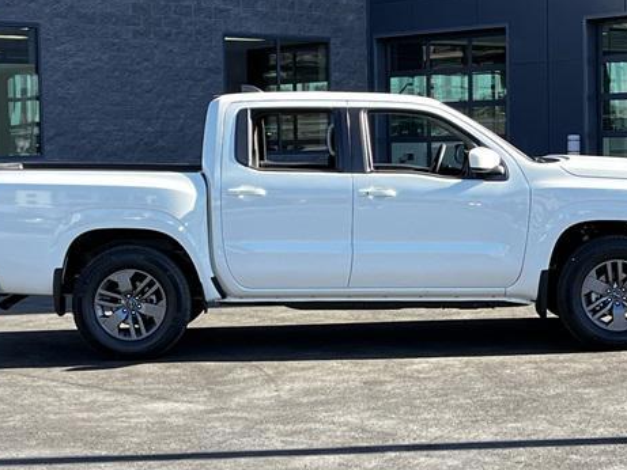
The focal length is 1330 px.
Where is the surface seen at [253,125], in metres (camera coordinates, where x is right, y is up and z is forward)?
(-0.44, 0.81, 9.83)

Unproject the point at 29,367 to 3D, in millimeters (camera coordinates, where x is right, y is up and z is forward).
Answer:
(-1996, -931, 9408)

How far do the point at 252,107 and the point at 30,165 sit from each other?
1.66 m

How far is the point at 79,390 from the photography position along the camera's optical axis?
27.8 feet

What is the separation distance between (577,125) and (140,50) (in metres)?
7.49

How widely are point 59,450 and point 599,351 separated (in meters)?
4.36

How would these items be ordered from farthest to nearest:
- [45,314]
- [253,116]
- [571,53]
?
[571,53] → [45,314] → [253,116]

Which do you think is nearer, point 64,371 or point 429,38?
point 64,371

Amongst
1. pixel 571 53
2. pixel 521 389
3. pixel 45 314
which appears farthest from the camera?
pixel 571 53

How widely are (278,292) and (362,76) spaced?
16436mm

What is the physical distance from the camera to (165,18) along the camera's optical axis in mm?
22544

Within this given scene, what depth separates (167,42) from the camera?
74.1 ft

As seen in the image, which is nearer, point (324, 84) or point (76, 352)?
point (76, 352)

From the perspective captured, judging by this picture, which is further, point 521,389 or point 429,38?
point 429,38

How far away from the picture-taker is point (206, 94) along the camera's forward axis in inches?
913

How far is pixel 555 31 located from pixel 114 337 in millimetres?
14981

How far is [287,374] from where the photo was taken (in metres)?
8.92

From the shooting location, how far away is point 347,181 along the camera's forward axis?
31.4 feet

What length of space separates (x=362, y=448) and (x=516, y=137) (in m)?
17.5

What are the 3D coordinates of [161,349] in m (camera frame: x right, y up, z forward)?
(-1.09, -0.82, 9.57)

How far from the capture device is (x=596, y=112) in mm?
22754

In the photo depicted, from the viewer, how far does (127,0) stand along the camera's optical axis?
22.1 metres

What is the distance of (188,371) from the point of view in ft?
29.9
